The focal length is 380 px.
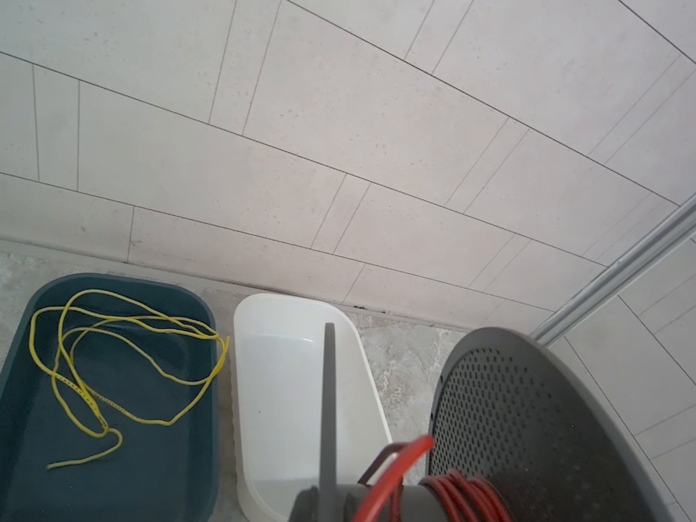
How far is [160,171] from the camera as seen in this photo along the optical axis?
438mm

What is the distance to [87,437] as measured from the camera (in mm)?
317

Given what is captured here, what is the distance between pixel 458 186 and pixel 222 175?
31.7 cm

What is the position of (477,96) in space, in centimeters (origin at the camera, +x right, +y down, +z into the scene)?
(14.7, -17.6, 47.1)

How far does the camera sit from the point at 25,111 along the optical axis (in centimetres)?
36.6

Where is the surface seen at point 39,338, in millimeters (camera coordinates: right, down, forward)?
(-276, 64, 320)

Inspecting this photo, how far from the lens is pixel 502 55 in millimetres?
446

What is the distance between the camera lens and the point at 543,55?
0.456 meters

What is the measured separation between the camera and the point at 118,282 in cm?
37.5

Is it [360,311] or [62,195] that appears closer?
[62,195]

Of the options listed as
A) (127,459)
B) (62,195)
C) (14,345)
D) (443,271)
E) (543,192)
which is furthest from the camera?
(443,271)

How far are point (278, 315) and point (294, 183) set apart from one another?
15.7cm

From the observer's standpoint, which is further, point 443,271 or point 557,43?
point 443,271

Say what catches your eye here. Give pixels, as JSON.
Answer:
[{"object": "red-orange cable", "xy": [473, 518]}, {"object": "yellow-green wire", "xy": [77, 393]}, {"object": "white tray", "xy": [245, 398]}]

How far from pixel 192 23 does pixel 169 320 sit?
0.267 meters

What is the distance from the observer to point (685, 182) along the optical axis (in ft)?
2.090

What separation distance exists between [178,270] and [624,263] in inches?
29.96

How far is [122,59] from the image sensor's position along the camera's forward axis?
1.187 feet
